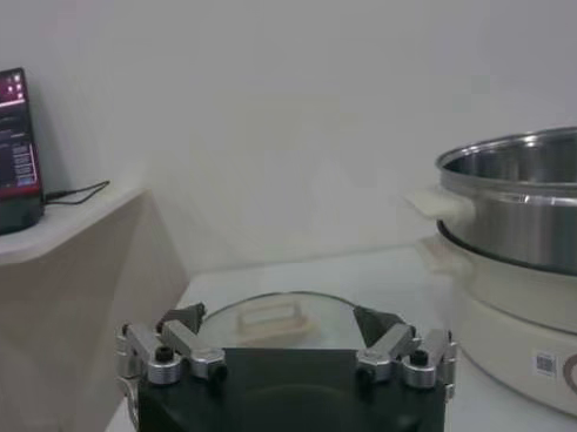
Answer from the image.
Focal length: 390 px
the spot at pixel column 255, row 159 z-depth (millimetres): 737
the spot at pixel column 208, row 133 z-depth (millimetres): 726
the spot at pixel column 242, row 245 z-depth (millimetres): 791
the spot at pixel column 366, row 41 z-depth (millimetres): 668
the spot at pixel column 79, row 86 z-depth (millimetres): 710
